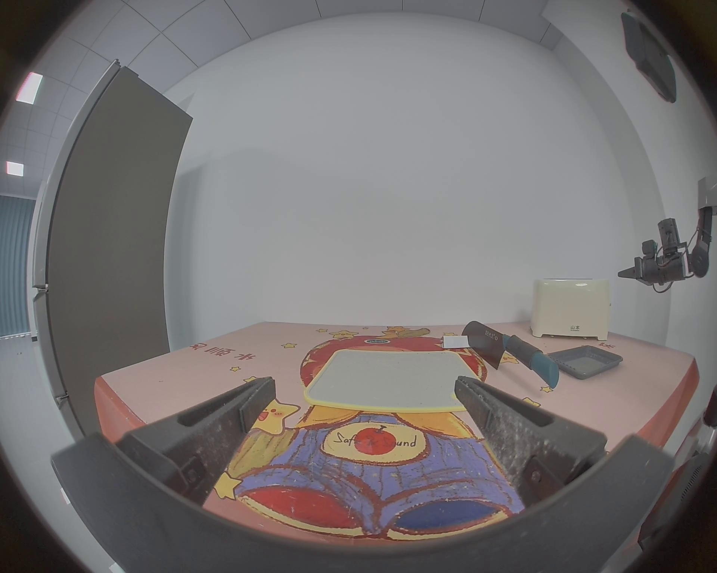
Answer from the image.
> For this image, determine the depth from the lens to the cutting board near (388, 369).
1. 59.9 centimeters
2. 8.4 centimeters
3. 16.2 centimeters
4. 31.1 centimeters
4. 31.1 centimeters
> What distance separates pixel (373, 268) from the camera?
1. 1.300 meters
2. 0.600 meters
2. 0.600 meters
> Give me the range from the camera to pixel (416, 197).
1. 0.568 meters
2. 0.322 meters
1. 0.568 meters
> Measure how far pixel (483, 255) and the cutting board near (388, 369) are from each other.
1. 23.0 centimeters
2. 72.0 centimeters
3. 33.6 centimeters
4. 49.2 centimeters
4. 49.2 centimeters
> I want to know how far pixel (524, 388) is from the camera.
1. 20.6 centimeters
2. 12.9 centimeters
1. 20.6 centimeters
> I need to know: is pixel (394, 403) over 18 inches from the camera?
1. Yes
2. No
2. No
